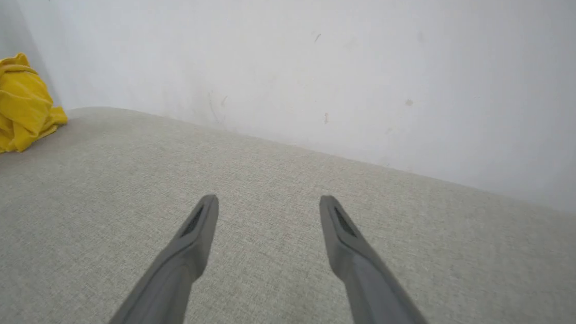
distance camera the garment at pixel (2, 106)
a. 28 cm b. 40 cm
a. 28 cm
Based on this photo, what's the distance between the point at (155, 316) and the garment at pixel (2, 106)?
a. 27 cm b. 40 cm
b. 40 cm
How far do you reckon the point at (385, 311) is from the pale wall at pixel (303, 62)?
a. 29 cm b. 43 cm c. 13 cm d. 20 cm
b. 43 cm
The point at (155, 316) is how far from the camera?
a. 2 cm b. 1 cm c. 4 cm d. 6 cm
d. 6 cm
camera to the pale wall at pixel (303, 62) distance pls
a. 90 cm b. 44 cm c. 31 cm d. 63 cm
b. 44 cm
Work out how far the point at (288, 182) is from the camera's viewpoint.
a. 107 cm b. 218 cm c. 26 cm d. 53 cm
c. 26 cm
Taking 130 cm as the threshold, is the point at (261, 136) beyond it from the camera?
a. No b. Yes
a. No
